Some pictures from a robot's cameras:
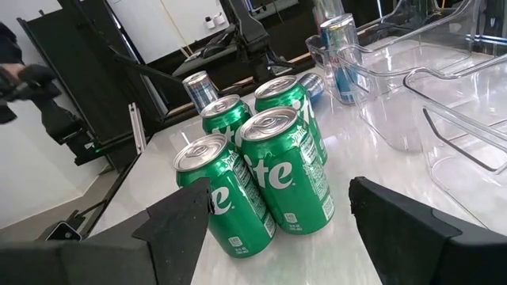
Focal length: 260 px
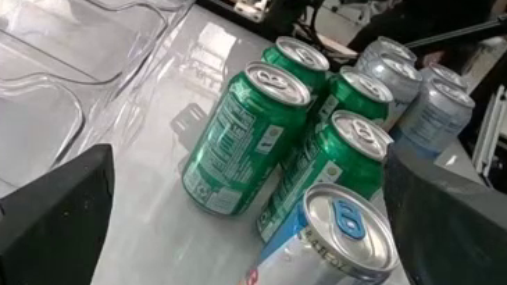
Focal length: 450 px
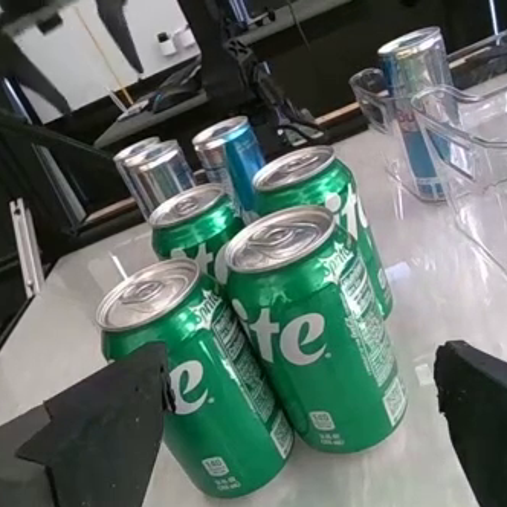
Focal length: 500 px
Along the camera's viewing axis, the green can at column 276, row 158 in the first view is 21.0 cm out.
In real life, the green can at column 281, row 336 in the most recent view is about 12.8 cm long.
